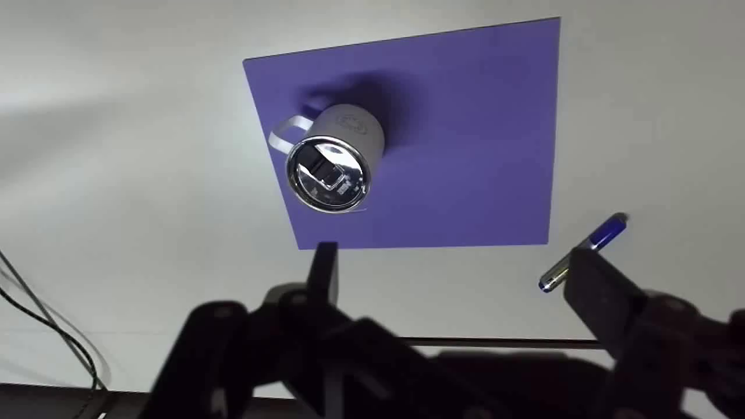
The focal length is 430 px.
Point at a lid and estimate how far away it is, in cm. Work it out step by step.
Location: (327, 170)
Endpoints: (287, 174), (367, 174)
Size in the image = 367 − 287 = 80 px
True size ≈ 8.2 cm
Distance from the camera = focal length × true size ÷ size in the image = 430 × 8.2 ÷ 80 = 44.1 cm
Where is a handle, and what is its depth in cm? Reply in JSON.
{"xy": [298, 121], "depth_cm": 47.1}
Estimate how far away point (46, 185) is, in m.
0.620
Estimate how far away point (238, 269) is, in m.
0.653
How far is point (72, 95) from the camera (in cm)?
53.2
